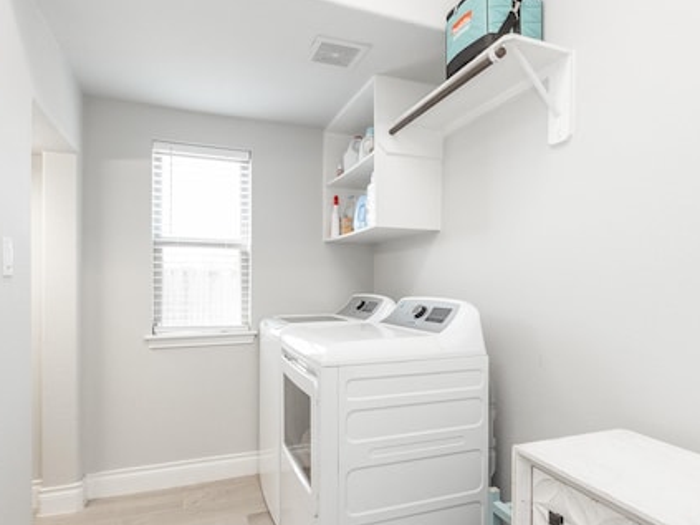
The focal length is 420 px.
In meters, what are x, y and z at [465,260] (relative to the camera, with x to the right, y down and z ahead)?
(0.56, 0.00, 2.02)

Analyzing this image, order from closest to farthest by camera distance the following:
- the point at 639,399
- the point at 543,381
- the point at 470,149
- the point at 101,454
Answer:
the point at 639,399, the point at 543,381, the point at 470,149, the point at 101,454

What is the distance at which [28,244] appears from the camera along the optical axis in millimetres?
1561

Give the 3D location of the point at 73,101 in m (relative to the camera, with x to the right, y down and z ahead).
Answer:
(-1.46, -0.84, 2.27)

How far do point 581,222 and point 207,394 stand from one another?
2.32 meters

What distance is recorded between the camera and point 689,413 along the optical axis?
1103mm

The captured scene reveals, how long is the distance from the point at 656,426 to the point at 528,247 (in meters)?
0.73

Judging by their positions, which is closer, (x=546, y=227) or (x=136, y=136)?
(x=546, y=227)

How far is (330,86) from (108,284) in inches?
68.5

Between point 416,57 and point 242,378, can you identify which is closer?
point 416,57

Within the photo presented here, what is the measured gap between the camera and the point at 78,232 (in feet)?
7.61

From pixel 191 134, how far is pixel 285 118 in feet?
2.01

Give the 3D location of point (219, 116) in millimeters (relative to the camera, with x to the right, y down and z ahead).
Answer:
(-850, -940, 2786)

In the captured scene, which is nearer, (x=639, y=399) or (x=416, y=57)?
(x=639, y=399)

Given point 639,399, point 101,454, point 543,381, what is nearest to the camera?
point 639,399

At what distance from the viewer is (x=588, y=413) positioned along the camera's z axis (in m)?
1.39

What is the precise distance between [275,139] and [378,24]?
4.19ft

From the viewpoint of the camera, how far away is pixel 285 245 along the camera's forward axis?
289 cm

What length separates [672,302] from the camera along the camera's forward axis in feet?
3.82

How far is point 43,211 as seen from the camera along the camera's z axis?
225 cm

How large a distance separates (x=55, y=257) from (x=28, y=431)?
41.4 inches

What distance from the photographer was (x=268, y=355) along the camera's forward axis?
226cm

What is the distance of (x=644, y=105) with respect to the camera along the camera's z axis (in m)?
1.27
